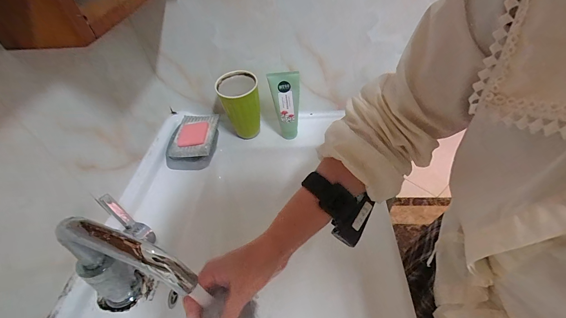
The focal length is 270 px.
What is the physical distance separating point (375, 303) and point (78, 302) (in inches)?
16.13

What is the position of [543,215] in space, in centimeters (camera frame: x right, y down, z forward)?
(14.7, 3.2, 15.2)

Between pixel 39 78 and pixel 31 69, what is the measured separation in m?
0.013

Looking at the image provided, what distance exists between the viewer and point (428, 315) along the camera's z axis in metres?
0.451

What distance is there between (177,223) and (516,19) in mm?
534

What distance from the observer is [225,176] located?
1.891 ft

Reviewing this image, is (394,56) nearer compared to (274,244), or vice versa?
(274,244)

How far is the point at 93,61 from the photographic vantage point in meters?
0.388

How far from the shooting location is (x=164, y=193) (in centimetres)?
52.3

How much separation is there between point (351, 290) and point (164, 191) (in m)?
0.381

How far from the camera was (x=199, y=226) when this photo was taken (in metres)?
0.530

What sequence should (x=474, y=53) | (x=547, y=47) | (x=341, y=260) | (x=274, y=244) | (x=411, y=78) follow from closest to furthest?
(x=547, y=47) → (x=474, y=53) → (x=411, y=78) → (x=274, y=244) → (x=341, y=260)

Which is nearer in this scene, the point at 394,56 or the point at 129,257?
the point at 129,257

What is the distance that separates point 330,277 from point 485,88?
0.344m

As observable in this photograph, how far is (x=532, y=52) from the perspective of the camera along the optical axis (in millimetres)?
162

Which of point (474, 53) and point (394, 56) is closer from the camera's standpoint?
point (474, 53)

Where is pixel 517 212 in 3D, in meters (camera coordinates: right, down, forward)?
(0.143, 0.033, 0.164)

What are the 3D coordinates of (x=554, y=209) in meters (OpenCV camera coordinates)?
(0.149, 0.028, 0.148)

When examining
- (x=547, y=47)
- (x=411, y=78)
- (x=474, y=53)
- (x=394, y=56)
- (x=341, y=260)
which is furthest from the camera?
(x=394, y=56)

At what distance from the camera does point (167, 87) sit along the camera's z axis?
0.588m

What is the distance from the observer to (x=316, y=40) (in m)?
0.514

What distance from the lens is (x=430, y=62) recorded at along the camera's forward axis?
9.70 inches

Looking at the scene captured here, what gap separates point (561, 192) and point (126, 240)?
310 millimetres
